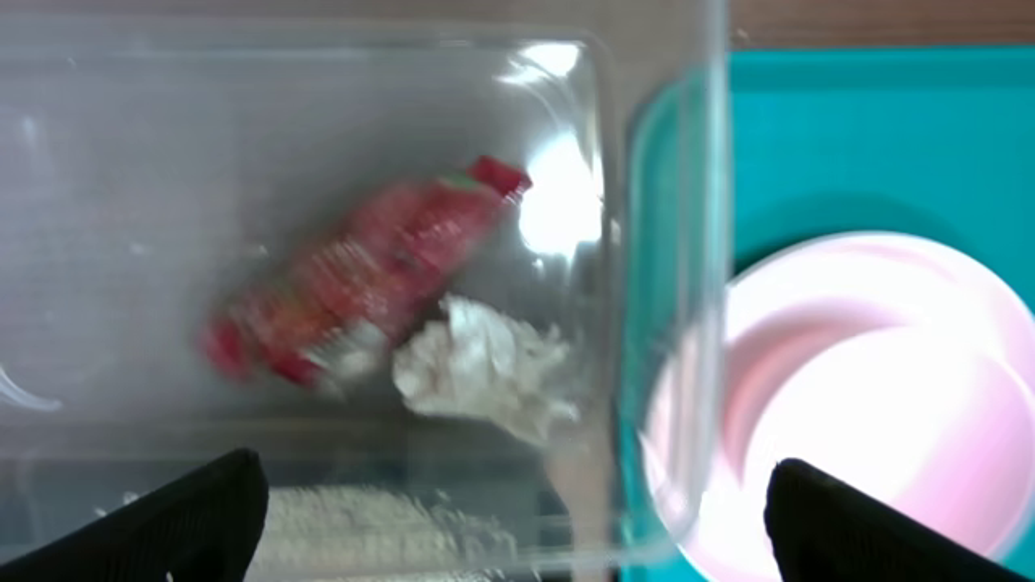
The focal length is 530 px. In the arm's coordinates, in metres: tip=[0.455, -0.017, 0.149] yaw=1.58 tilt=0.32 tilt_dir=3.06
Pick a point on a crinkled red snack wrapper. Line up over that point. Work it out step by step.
Crinkled red snack wrapper: at (314, 324)
Going straight down, the gripper lands at: (507, 338)
Error right in the picture ≈ -0.082 m
Error up in the picture ≈ 0.001 m
Picture right, in the arm's axes = (cos(yaw), sin(yaw)) = (cos(1.58), sin(1.58)) = (-0.009, 1.000)
Picture up, in the arm's axes = (-sin(yaw), cos(yaw)) = (-1.000, -0.009)
Move = error right × picture right + error up × picture up = -0.082 × (-0.009, 1.000) + 0.001 × (-1.000, -0.009) = (0.000, -0.082) m
Goal = tip + move = (0.455, -0.017) + (0.000, -0.082) = (0.455, -0.099) m
Distance to move = √(0.000² + (-0.082)²) = 0.082 m
Already lined up (within 0.02 m)? 0.082 ≥ 0.02, so no
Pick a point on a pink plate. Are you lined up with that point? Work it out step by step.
Pink plate: at (882, 330)
Going straight down, the gripper lands at: (507, 338)
Error right in the picture ≈ 0.142 m
Error up in the picture ≈ 0.006 m
Picture right, in the arm's axes = (cos(yaw), sin(yaw)) = (cos(1.58), sin(1.58)) = (-0.009, 1.000)
Picture up, in the arm's axes = (-sin(yaw), cos(yaw)) = (-1.000, -0.009)
Move = error right × picture right + error up × picture up = 0.142 × (-0.009, 1.000) + 0.006 × (-1.000, -0.009) = (-0.007, 0.142) m
Goal = tip + move = (0.455, -0.017) + (-0.007, 0.142) = (0.448, 0.125) m
Distance to move = √((-0.007)² + 0.142²) = 0.142 m
Lined up (within 0.02 m)? 0.142 ≥ 0.02, so no
